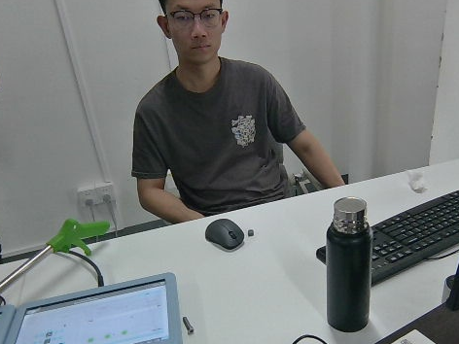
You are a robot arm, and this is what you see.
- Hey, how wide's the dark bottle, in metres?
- Something like 0.068 meters.
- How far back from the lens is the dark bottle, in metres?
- Roughly 0.663 meters from the viewpoint.
